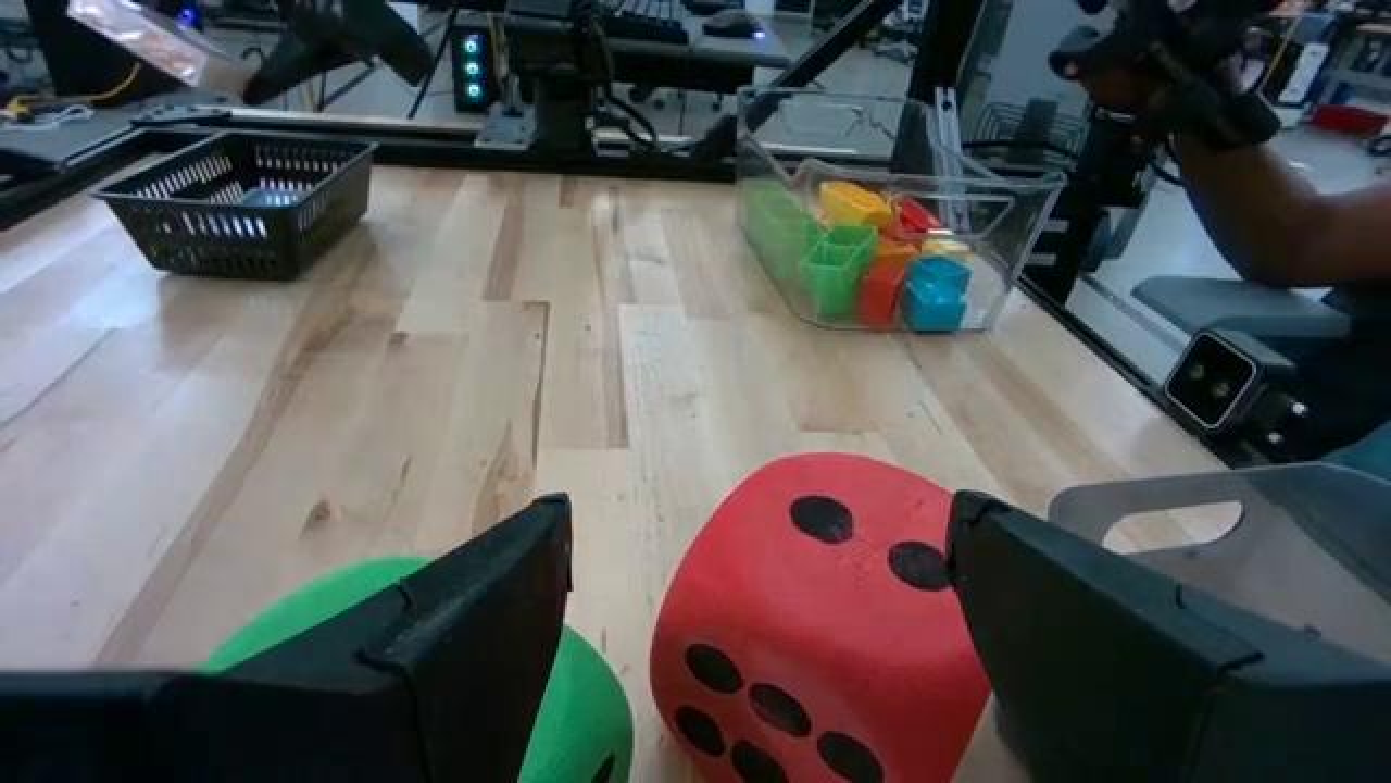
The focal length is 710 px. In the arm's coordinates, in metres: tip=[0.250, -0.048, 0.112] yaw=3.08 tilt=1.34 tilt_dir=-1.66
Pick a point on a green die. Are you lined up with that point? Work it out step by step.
Green die: pixel (579, 714)
Spot straight below the gripper: below the image
Gap right in the image ≈ -0.030 m
Gap up in the image ≈ 0.006 m
Image right, in the arm's axes = (cos(yaw), sin(yaw)) = (cos(3.08), sin(3.08)) = (-0.998, 0.062)
Image up, in the arm's axes = (-sin(yaw), cos(yaw)) = (-0.062, -0.998)
Move = gap right × image right + gap up × image up = -0.030 × (-0.998, 0.062) + 0.006 × (-0.062, -0.998) = (0.030, -0.008) m
New position = tip + move = (0.250, -0.048) + (0.030, -0.008) = (0.280, -0.056) m
Length of the move = √(0.030² + (-0.008)²) = 0.031 m
Lined up (within 0.02 m)? 0.031 ≥ 0.02, so no
